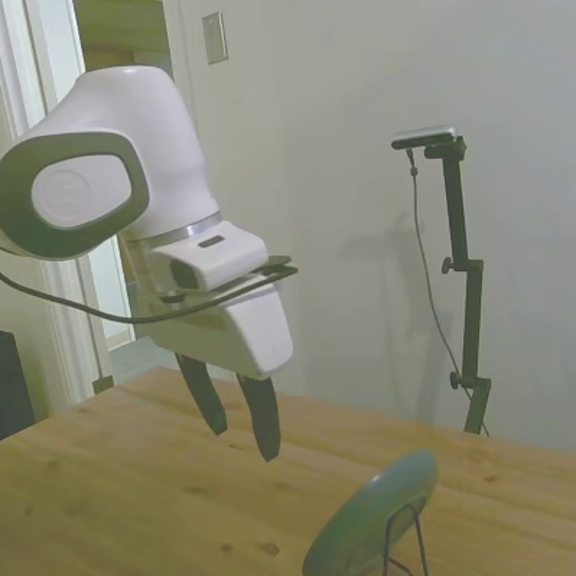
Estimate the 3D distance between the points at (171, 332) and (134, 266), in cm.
9.0
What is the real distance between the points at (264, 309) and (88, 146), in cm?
17.4
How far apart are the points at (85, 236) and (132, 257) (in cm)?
7.6
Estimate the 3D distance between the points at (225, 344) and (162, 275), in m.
0.076
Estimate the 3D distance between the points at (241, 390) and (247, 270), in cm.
11.5
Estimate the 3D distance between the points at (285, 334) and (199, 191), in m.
0.136
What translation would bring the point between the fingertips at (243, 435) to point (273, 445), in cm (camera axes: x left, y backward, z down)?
-2.7, 3.9, 0.0
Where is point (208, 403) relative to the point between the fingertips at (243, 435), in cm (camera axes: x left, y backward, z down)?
3.5, -2.2, -2.7
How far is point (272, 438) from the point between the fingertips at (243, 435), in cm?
5.0
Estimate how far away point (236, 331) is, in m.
0.440
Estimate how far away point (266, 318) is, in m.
0.436
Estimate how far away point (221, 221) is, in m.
0.482
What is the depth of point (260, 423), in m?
0.498
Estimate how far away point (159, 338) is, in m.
0.574
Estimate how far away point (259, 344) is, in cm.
43.3
